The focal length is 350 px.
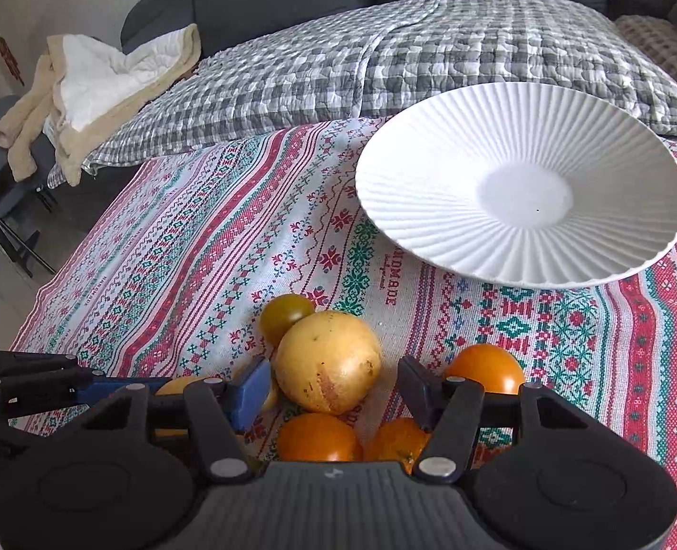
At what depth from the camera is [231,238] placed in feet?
0.893

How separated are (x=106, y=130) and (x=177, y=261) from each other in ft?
2.573

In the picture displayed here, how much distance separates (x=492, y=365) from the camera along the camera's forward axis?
127 millimetres

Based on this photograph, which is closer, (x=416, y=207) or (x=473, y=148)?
(x=416, y=207)

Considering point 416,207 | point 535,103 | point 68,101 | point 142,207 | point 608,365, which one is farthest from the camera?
point 68,101

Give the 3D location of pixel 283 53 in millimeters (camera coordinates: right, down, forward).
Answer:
(-78, -319, 434)

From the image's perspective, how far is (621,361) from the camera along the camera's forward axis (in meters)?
0.122

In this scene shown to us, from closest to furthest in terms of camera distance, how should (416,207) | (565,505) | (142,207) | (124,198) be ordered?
(565,505) < (416,207) < (142,207) < (124,198)

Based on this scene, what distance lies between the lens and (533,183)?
0.209 m

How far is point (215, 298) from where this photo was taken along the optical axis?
235 millimetres

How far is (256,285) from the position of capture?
22.7 cm

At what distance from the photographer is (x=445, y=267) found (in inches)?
5.81

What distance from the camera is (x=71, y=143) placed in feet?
2.442

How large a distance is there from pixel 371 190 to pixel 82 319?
307 mm

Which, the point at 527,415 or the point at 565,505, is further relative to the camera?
the point at 527,415

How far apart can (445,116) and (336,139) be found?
0.343 ft

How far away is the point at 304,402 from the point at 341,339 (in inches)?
1.28

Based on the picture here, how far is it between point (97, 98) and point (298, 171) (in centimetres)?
101.5

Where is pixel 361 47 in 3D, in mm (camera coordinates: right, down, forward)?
(27, -254, 336)

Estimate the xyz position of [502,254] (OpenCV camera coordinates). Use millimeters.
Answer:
(81, -11, 162)

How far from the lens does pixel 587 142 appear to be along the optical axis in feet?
0.632

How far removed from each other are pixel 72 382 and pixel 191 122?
43.2 cm

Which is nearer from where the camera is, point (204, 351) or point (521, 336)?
point (521, 336)
